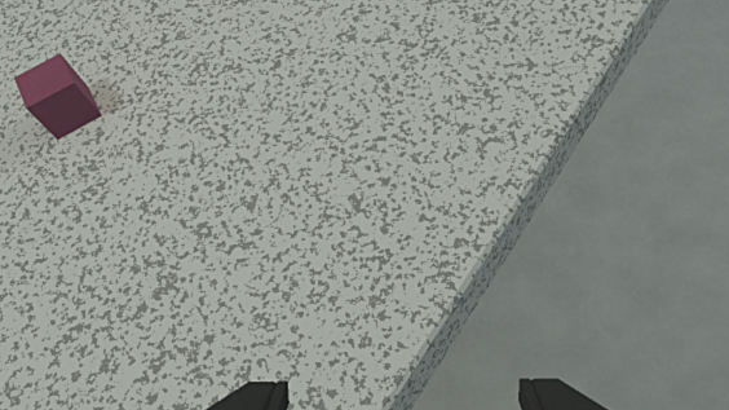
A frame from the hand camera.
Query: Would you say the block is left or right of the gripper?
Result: left
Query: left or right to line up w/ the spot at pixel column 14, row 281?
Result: left
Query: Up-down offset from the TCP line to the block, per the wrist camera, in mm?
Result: up: 31
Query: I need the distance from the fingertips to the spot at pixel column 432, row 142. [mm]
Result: 218
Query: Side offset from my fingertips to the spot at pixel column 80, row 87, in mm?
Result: left: 165
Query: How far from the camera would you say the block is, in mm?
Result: 346
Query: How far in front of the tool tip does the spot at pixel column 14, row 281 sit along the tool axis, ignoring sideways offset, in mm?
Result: 203
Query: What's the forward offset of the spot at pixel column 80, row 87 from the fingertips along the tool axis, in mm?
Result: 261
